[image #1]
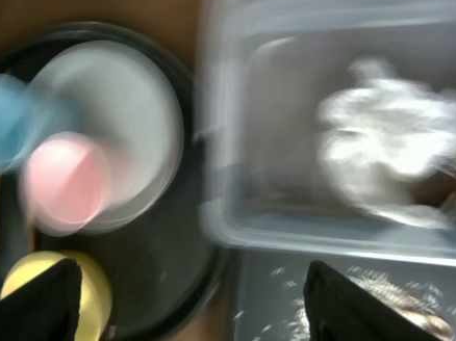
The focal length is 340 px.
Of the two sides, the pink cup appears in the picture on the left.
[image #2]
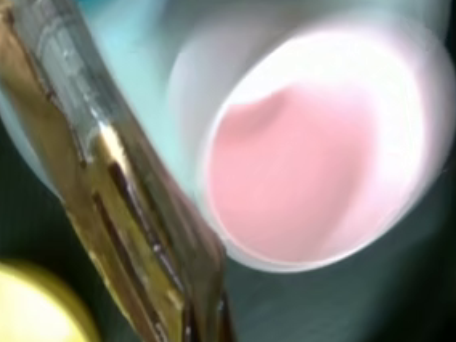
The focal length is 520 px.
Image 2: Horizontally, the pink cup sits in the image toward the right.
